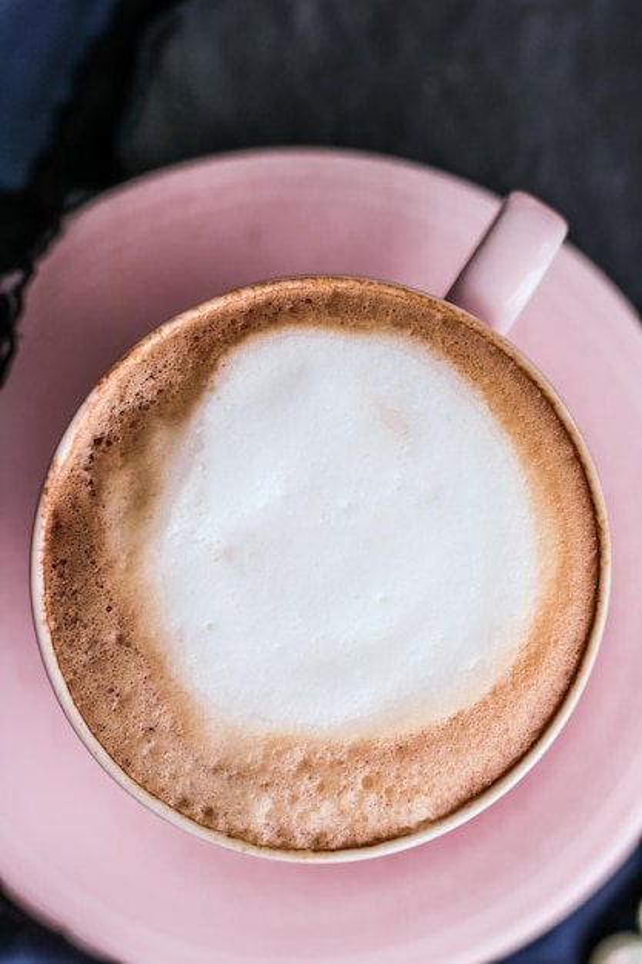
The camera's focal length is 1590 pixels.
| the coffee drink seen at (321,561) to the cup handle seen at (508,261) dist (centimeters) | 5.7 |
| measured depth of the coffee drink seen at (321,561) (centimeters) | 25.5 |
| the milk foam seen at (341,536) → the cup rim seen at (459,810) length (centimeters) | 4.7 |
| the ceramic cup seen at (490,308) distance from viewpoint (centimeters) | 25.9 |
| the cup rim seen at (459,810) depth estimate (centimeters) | 25.3 |
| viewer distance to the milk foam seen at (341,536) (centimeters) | 25.5 |
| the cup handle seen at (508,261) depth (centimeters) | 25.7 |
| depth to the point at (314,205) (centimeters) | 29.1 |
